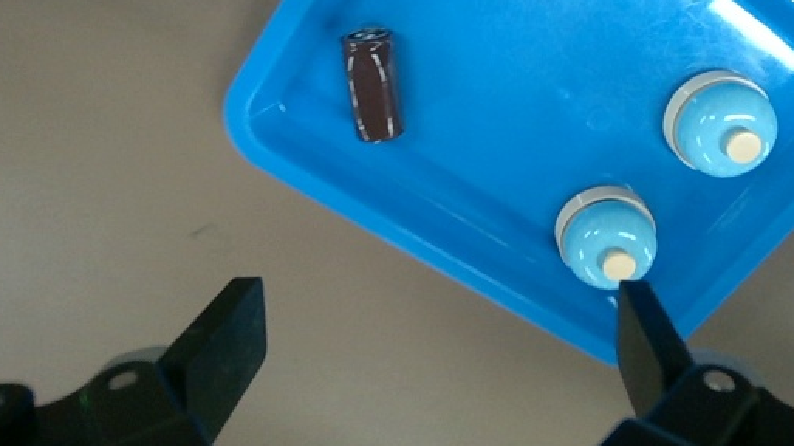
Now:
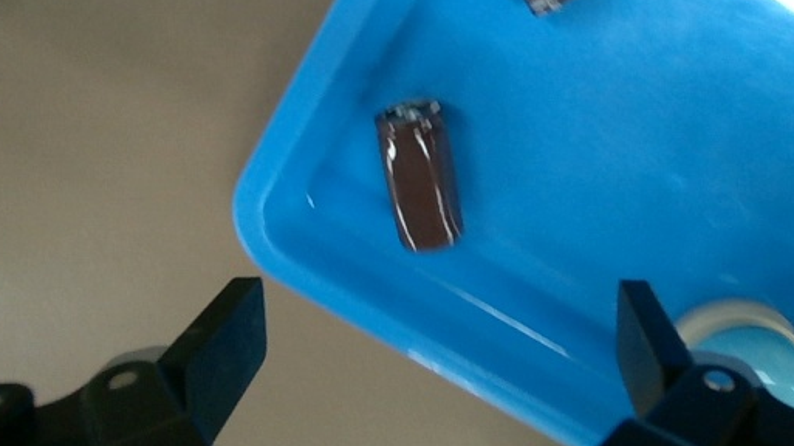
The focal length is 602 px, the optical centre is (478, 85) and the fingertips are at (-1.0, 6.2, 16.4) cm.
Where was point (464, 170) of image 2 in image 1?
[406, 81]
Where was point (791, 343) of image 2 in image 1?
[644, 214]
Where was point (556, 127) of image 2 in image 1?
[475, 51]
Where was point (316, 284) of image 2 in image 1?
[290, 169]
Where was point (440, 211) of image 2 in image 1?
[387, 113]
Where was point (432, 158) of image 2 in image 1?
[383, 72]
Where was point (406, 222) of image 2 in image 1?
[362, 120]
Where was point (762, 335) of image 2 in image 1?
[622, 207]
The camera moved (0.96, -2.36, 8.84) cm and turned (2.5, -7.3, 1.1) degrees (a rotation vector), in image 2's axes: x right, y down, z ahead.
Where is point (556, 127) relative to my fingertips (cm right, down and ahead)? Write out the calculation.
In image 1: (475, 51)
Lens distortion: small
Without the rotation = (475, 51) rotated by (-2.5, 7.3, -1.1) degrees = (552, 77)
Disparity in y = 77 - 127 = -50 px
Pixels from centre = 77 - 85 = -8 px
Depth = (focal length * move down - pixels from centre * move ahead) / disparity = (602 * (-2.36) - (-8) * 8.84) / (-50) = (-1420.72 - (-70.72)) / (-50) = -1350 / (-50) = 27.0 cm
Right of the camera = (x - centre x) * depth / focal length = (556 - 478) * 27.0 / 602 = 3.5 cm
Down from the camera = (y - centre y) * depth / focal length = (127 - 85) * 27.0 / 602 = 1.9 cm
From the fingertips = (right, down, depth) - fingertips = (3.5, 1.9, 27.0) - (-1.0, 6.2, 16.4) = (4.5, -4.3, 10.6) cm
Between the fingers? no
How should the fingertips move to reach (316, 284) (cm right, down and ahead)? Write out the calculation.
In image 1: (290, 169)
Lens distortion: small
Without the rotation = (290, 169) rotated by (-2.5, 7.3, -1.1) degrees = (372, 196)
Disparity in y = 196 - 284 = -88 px
Pixels from centre = 196 - 85 = 111 px
Depth = (focal length * move down - pixels from centre * move ahead) / disparity = (602 * (-2.36) - 111 * 8.84) / (-88) = (-1420.72 - 981.24) / (-88) = -2401.96 / (-88) = 27.3 cm
Right of the camera = (x - centre x) * depth / focal length = (316 - 478) * 27.3 / 602 = -7.3 cm
Down from the camera = (y - centre y) * depth / focal length = (284 - 85) * 27.3 / 602 = 9.0 cm
From the fingertips = (right, down, depth) - fingertips = (-7.3, 9.0, 27.3) - (-1.0, 6.2, 16.4) = (-6.3, 2.8, 10.9) cm
Between the fingers? no
